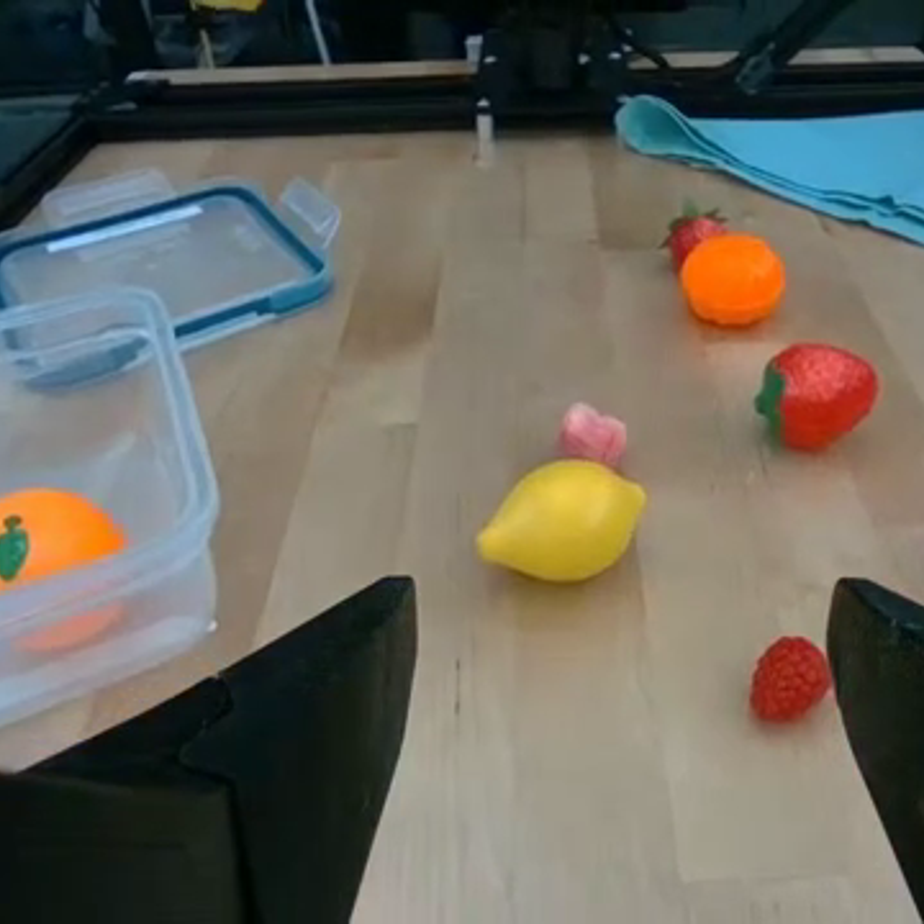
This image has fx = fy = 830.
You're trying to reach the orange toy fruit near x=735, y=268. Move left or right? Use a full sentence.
To grasp the orange toy fruit near x=735, y=268, the jaws have to slide right.
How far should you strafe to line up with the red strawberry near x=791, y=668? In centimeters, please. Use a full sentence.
The horizontal offset in the image from the tool tip to the red strawberry near x=791, y=668 is 6.5 centimeters right.
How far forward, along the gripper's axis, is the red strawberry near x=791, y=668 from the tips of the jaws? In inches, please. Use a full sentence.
Looking down the gripper's axis, the fingertips are behind the red strawberry near x=791, y=668 by 5.1 inches.
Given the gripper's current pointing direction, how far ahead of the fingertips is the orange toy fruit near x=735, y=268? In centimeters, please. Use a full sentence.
Projected onto the approach axis, the distance from the fingertips to the orange toy fruit near x=735, y=268 comes to 33.2 centimeters.
